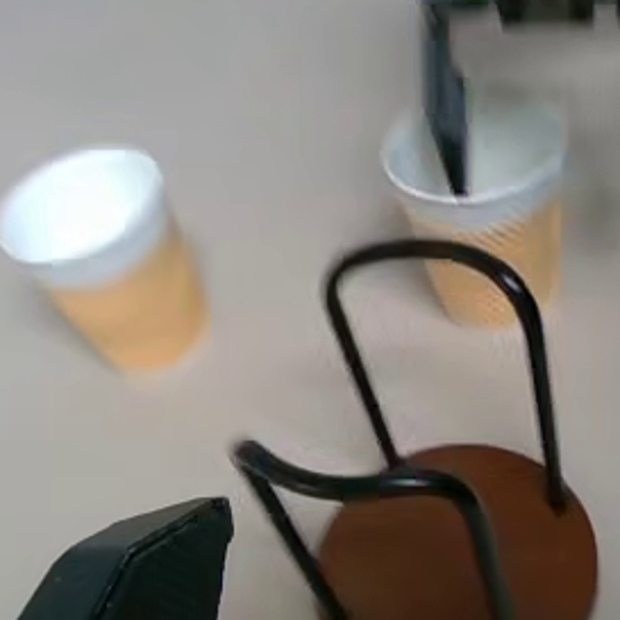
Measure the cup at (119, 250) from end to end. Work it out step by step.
Actual size: about 9.8 cm
Endpoints: (43, 166), (199, 338)
Apparent size = sqrt((199 - 43)^2 + (338 - 166)^2) = 232 px
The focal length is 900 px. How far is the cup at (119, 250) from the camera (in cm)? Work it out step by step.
Depth = focal length * actual size / apparent size = 900 * 9.8 / 232 = 38.0 cm
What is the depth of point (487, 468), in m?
0.34
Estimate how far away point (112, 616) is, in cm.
7.2
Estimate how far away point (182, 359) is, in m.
0.41
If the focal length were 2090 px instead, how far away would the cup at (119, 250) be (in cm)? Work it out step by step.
Depth = focal length * actual size / apparent size = 2090 * 9.8 / 232 = 88.3 cm
